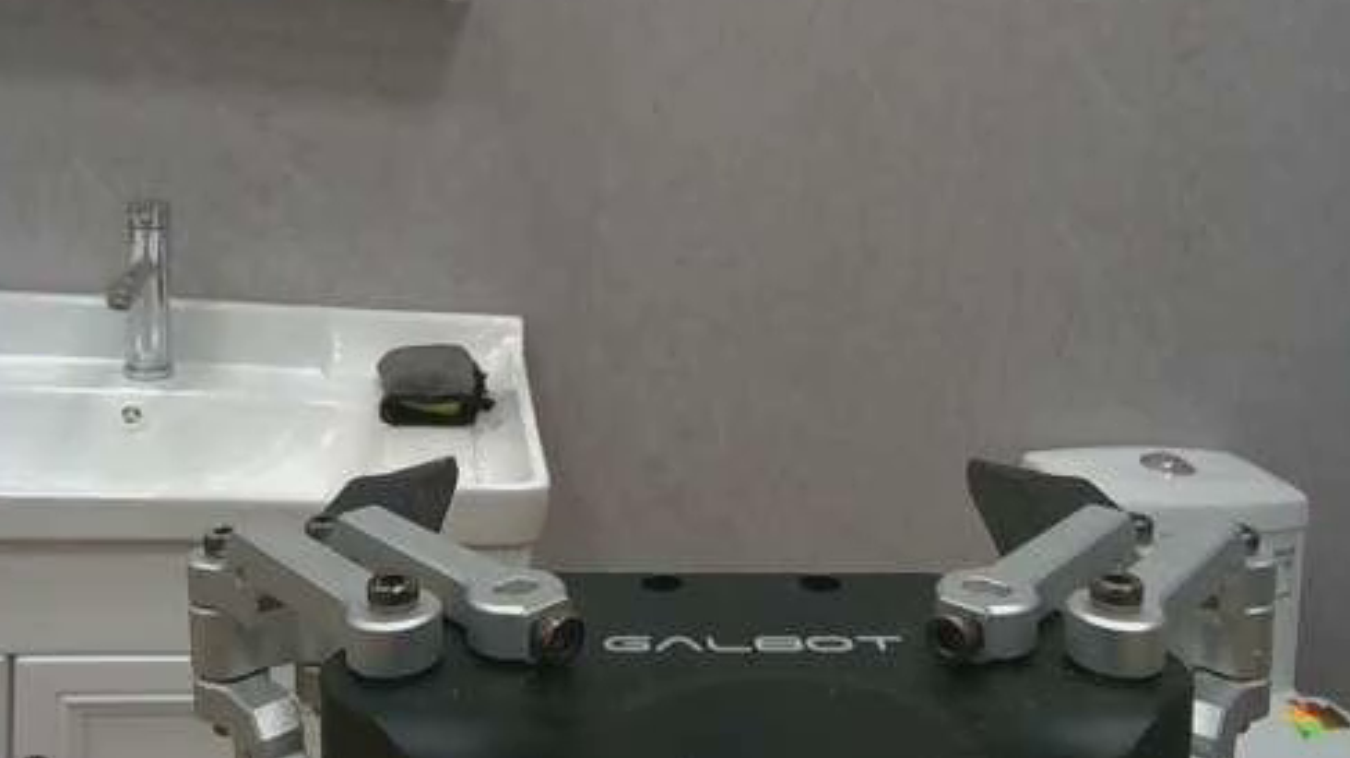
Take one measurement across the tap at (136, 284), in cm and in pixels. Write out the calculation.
Physical size ≈ 19.0 cm
Edge pixels: (135, 200), (139, 377)
Size in the image = sqrt((139 - 135)^2 + (377 - 200)^2) = 177 px
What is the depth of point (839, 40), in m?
1.30
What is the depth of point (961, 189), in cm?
136.3
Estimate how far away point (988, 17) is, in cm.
133.6
